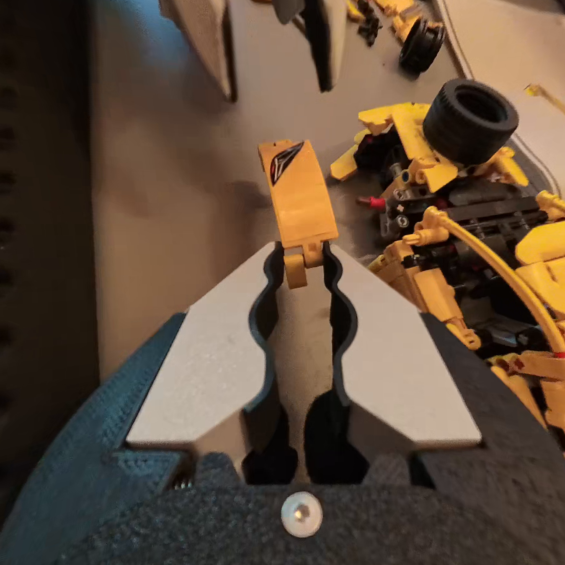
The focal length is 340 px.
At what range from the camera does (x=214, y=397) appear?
73 mm

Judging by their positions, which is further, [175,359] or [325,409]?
[325,409]

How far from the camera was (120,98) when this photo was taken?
0.191m

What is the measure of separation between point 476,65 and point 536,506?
0.340m

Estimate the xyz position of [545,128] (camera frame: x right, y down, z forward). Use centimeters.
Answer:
(21.5, -12.6, 25.8)

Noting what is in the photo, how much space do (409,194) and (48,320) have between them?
17.4cm

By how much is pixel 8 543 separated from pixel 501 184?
0.736 feet

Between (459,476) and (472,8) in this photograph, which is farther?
(472,8)

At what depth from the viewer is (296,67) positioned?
0.231m

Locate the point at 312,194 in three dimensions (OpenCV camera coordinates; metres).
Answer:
(0.014, -0.038, 0.144)

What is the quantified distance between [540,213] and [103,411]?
8.52 inches

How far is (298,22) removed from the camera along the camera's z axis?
24.6cm

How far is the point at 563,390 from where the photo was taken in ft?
0.394

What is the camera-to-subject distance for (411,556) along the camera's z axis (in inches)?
1.74

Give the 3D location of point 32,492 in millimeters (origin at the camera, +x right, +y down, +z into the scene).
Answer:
(-41, 35, 59)

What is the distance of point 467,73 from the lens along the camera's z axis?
10.61 inches

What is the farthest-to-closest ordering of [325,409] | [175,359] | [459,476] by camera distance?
[325,409], [175,359], [459,476]

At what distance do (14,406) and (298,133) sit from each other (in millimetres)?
192

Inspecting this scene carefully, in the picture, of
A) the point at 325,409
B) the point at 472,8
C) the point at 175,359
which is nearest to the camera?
the point at 175,359

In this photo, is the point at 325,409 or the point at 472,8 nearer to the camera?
the point at 325,409

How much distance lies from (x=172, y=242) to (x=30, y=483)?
0.123 metres

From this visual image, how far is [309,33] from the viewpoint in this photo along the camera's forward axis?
0.438ft

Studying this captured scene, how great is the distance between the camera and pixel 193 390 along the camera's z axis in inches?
2.93
